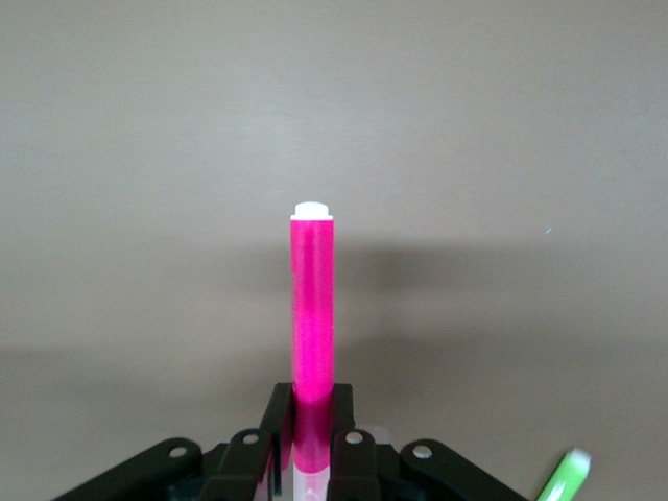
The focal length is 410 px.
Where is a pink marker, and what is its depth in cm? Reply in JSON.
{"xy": [311, 223], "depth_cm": 12.7}
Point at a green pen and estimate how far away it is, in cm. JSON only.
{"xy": [569, 475], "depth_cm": 26.6}
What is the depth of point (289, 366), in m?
0.271
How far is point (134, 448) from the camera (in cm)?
28.1
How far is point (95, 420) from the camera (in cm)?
27.9
